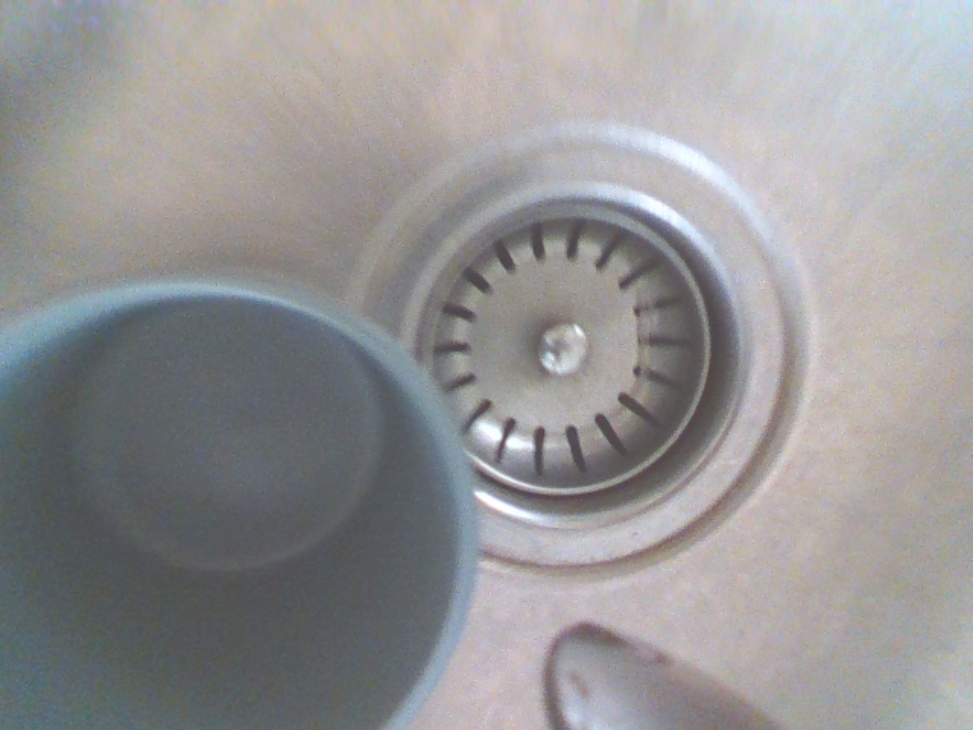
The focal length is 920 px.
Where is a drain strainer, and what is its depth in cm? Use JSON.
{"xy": [564, 353], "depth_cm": 24.3}
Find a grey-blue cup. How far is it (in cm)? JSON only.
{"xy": [213, 504], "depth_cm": 24.1}
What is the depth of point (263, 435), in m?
0.238
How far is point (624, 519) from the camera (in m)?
0.256
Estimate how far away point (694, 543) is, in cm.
26.2
